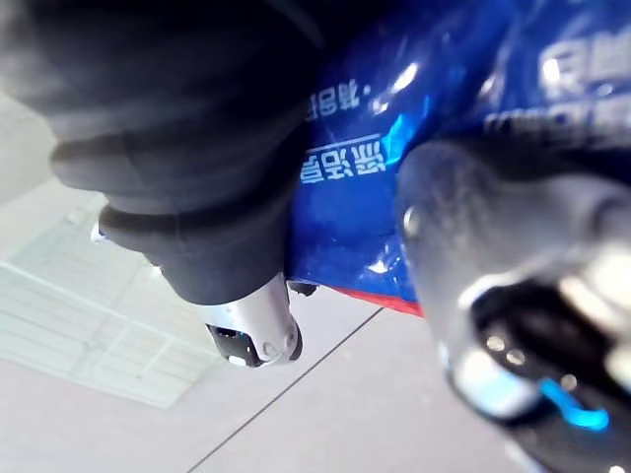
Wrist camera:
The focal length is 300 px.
Of the surface at <614, 21> and the surface at <333, 158>, is the latter farther from the camera? Yes
Range to the blue tube at <414, 118>? 6.1 centimetres
Which of the two, the surface at <118, 97> or the surface at <277, 252>, is further from the camera? The surface at <277, 252>
Checking: how far is the surface at <251, 185> from my camera right now? 6.6 centimetres
